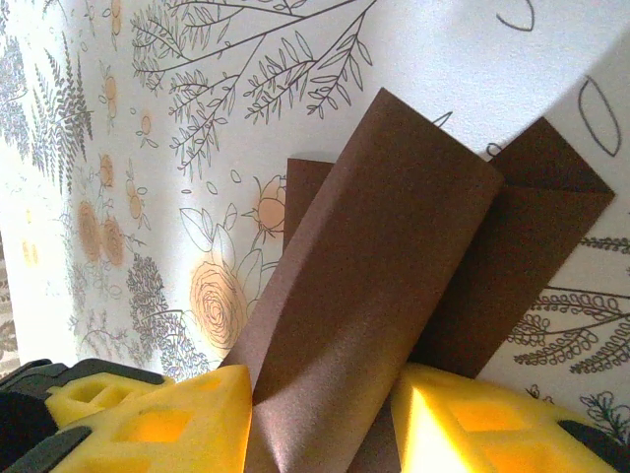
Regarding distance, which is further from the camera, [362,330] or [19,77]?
[19,77]

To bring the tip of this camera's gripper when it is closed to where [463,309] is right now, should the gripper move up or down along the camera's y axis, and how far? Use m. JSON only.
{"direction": "up", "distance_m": 0.020}

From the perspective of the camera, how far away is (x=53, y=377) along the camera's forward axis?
147mm

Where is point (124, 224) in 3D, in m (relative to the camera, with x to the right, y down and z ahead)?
(-0.102, -0.006, 0.202)

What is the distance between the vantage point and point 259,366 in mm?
92

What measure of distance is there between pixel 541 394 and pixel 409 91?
67mm

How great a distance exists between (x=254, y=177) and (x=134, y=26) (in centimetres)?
10.3

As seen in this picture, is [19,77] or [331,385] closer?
[331,385]

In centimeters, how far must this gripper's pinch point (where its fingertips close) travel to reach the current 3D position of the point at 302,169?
5.6

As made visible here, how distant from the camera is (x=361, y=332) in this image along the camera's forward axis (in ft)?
0.255

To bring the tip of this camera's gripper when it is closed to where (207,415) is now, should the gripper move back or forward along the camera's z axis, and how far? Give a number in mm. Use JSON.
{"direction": "back", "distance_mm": 26}

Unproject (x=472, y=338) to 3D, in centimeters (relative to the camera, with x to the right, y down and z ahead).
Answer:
(3.2, 2.1, 8.0)

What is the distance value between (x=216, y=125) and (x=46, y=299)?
0.327 m

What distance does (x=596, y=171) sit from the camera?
0.062 metres

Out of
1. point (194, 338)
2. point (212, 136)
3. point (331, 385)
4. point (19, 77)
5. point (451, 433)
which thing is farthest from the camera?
point (19, 77)

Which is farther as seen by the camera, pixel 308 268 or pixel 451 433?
pixel 308 268

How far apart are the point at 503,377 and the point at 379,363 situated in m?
0.025

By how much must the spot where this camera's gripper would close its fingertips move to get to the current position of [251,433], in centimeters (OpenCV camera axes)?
(-1.7, 1.3, 0.1)

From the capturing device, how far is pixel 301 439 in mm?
86

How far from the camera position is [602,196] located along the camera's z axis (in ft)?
0.204

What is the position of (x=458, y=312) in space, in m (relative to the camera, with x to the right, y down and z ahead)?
(0.030, 0.016, 0.081)

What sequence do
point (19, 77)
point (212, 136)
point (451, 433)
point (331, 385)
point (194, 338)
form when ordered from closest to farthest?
point (451, 433) < point (331, 385) < point (212, 136) < point (194, 338) < point (19, 77)

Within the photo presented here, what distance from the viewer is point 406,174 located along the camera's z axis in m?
0.071

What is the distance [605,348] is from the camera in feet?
0.213

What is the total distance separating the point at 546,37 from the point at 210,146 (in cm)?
10.7

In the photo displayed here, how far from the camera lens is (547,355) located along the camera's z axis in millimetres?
71

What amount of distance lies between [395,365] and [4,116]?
18.33 inches
